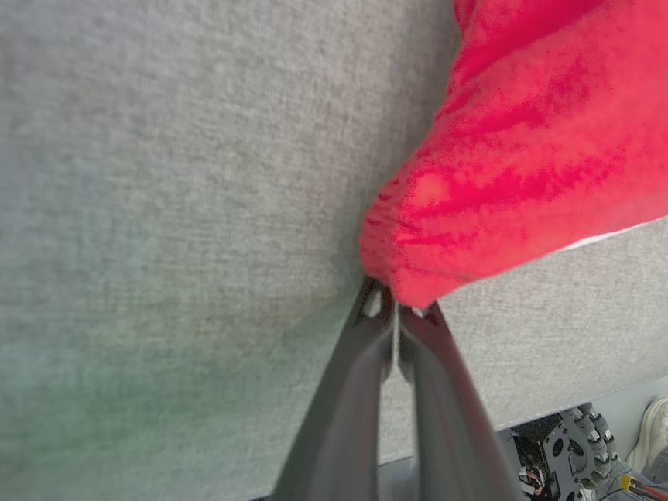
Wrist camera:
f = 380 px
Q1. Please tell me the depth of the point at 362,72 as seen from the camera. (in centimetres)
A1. 7.9 cm

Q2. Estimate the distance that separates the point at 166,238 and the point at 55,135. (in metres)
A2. 0.022 m

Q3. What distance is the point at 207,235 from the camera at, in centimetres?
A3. 7.4 cm

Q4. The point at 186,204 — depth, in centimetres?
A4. 7.1 cm

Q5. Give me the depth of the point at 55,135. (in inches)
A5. 2.4 in

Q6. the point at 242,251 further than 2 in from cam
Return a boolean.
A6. true

